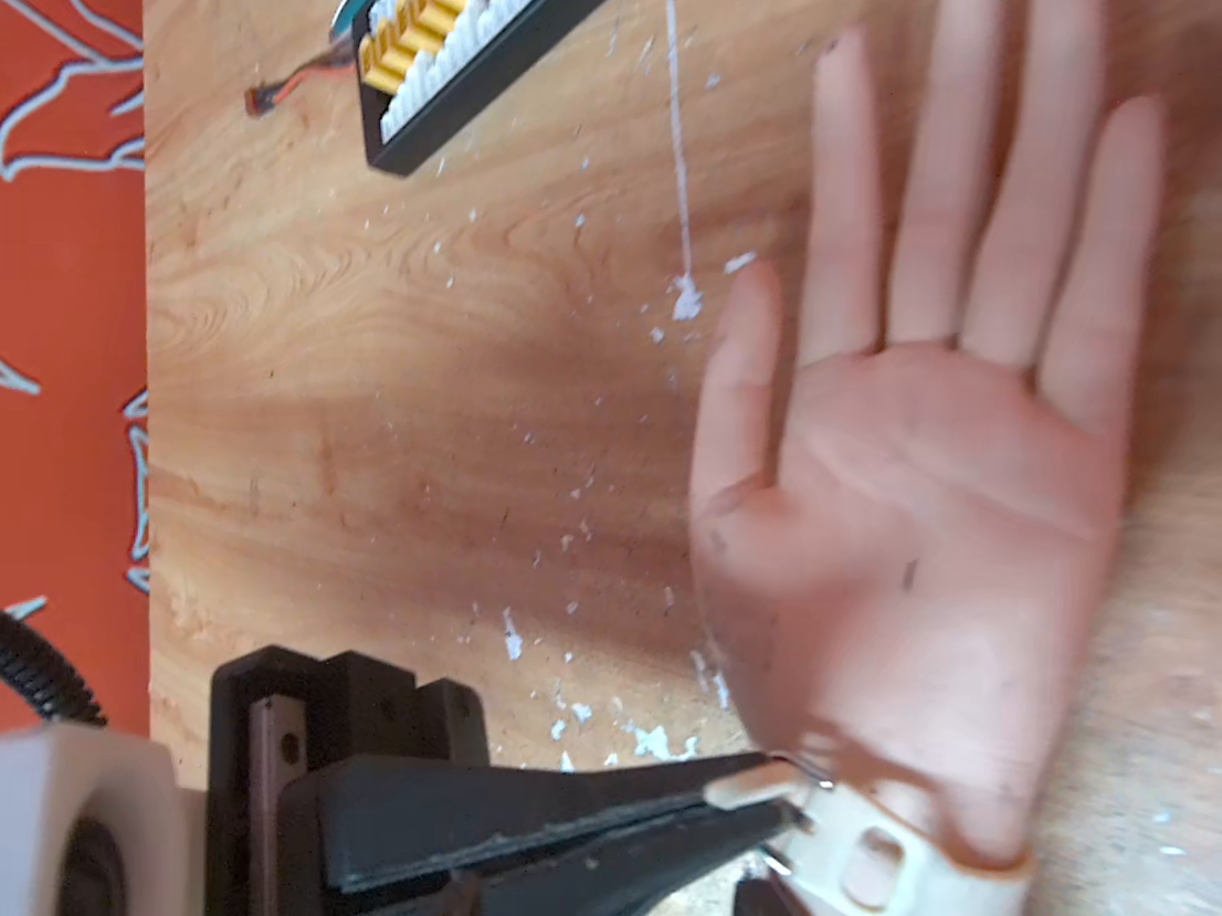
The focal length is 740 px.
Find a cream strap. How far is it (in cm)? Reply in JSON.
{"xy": [957, 902], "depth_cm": 14.4}
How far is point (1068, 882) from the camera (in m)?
0.164
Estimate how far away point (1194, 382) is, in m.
0.147
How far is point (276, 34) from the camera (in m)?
0.436
